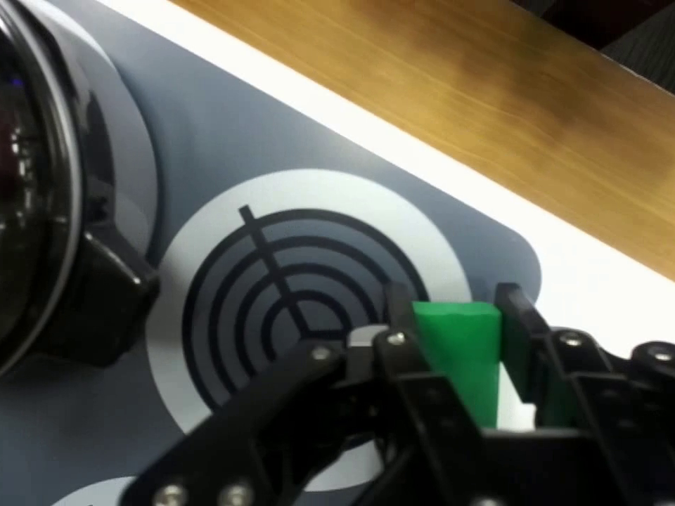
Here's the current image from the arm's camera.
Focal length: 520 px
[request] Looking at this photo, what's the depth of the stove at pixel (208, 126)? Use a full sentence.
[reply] From where the picture was taken, the stove at pixel (208, 126) is about 18.1 centimeters away.
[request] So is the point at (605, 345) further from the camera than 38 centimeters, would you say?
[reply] no
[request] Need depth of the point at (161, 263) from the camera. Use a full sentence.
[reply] From the lens, the point at (161, 263) is about 19.0 centimeters away.
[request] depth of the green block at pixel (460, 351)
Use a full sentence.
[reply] The photo places the green block at pixel (460, 351) at a depth of 15.9 centimeters.
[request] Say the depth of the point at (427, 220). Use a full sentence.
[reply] From the look of it, the point at (427, 220) is 17.8 centimeters from the camera.
